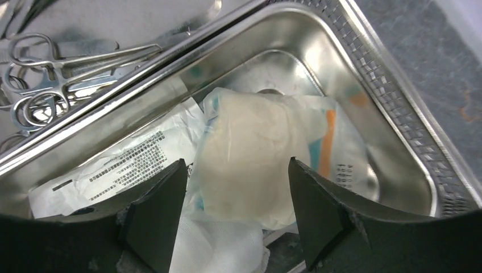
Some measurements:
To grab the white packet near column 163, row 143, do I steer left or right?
Left.

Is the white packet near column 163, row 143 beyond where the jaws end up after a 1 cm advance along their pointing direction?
Yes.

